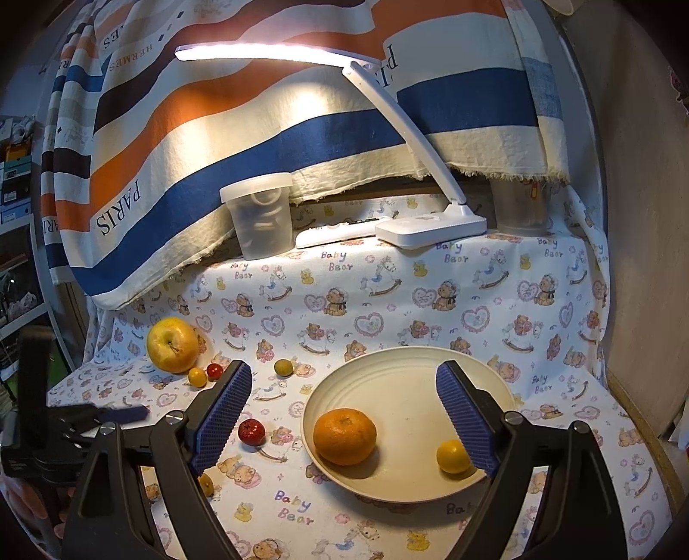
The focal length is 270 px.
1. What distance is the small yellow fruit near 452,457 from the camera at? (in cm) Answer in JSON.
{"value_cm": 15.5}
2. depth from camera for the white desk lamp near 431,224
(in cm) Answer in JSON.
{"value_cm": 28.0}
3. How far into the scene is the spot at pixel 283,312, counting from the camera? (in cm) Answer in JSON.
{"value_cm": 34.6}
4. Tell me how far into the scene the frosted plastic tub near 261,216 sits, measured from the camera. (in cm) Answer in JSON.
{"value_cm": 32.3}
